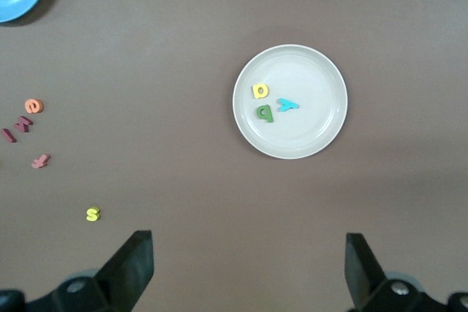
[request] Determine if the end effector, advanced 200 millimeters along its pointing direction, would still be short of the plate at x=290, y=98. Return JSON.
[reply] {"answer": true}
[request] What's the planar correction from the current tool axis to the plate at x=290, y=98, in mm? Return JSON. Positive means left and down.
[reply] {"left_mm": -43, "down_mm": -50}
